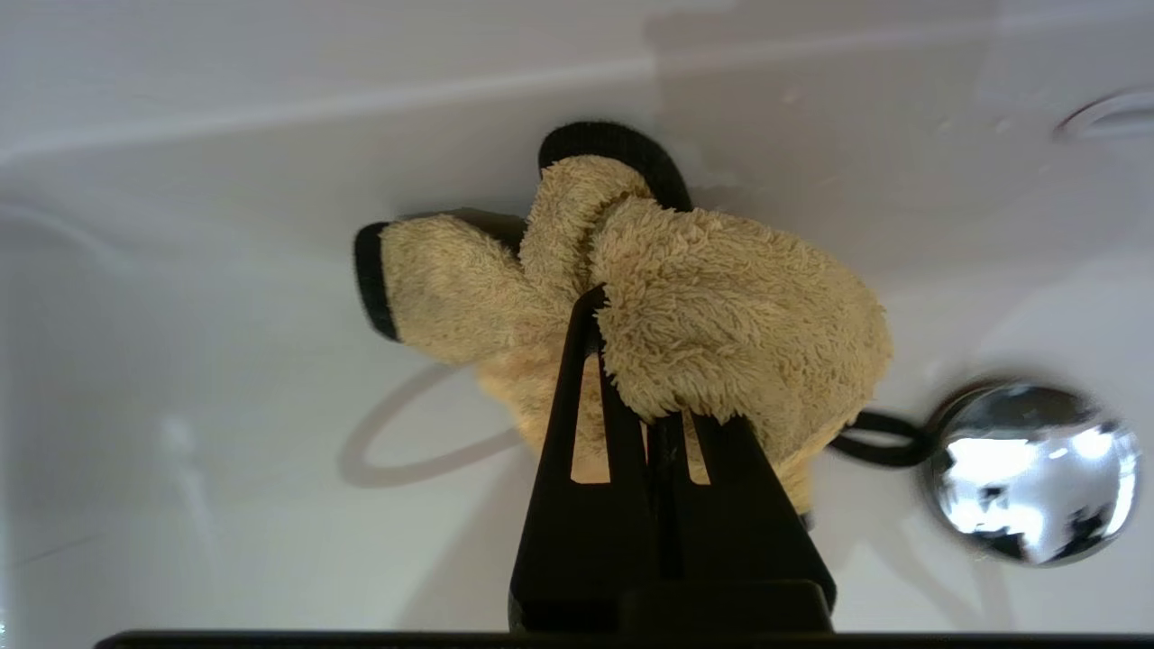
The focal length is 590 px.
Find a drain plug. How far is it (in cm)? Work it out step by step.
Pixel: (1032, 473)
Opposite edges: (947, 529), (1050, 384)
Size in the image = sqrt((1050 - 947)^2 + (529 - 384)^2) = 178 px
True size: about 6.1 cm
Distance from the camera = focal length * true size / size in the image = 590 * 6.1 / 178 = 20.2 cm
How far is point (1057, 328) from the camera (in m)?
0.20
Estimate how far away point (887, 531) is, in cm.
21.5
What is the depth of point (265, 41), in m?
0.17
